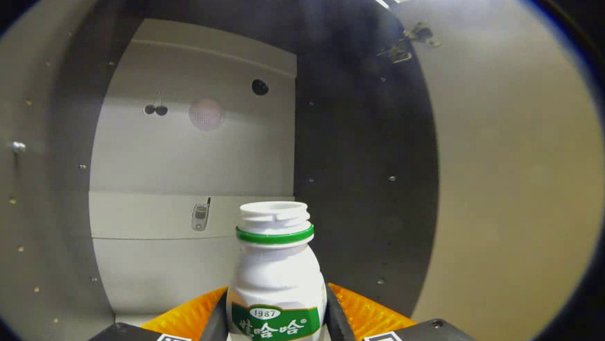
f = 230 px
does the spot at 246,216 sit further than 7 centimeters away from the lens
Return a boolean. -> True
Find the distance between the spot at 411,124 and the camera. (in cm) -> 25 centimeters
Hey, which is nearer the camera, the spot at 306,191 or the spot at 421,286? -> The spot at 421,286
Where along the depth axis is the spot at 427,128, counting from the camera? (in cm) -> 24 centimeters
Work out how far the spot at 207,242 is from the camera's viewpoint. (in cm) -> 31 centimeters
